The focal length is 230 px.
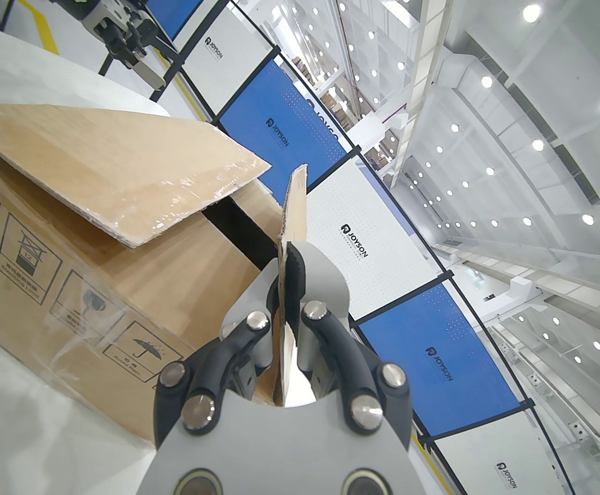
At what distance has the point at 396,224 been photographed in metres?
2.220

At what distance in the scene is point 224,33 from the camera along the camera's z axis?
248.8 centimetres

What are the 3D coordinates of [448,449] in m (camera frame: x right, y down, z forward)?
(1.585, 2.064, 2.192)

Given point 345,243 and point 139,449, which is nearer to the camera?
point 139,449

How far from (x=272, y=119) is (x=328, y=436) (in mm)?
2944

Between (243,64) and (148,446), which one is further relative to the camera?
(243,64)

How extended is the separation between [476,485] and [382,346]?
1.753 metres

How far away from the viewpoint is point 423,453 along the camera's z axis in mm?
2027

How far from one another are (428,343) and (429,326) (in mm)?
177

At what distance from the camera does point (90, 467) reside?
162 mm

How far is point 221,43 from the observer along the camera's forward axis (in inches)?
99.43

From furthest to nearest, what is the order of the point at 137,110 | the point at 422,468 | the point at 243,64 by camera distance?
the point at 243,64 → the point at 422,468 → the point at 137,110

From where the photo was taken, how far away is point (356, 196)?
2335 mm

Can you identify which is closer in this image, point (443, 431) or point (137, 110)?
point (137, 110)

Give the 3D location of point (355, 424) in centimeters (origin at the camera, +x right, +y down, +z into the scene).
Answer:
(1.4, 4.2, 5.3)

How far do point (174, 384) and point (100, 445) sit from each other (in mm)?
210

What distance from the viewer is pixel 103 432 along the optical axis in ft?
0.599

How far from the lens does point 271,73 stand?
246.6 centimetres

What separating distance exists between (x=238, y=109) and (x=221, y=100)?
251 mm

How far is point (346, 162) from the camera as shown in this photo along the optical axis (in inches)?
91.93

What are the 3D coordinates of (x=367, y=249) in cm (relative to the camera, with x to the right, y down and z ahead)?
(74.8, 2.6, 235.0)

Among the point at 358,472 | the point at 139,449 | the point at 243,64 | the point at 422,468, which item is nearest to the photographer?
the point at 358,472

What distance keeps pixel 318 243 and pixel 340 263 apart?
1.054 ft
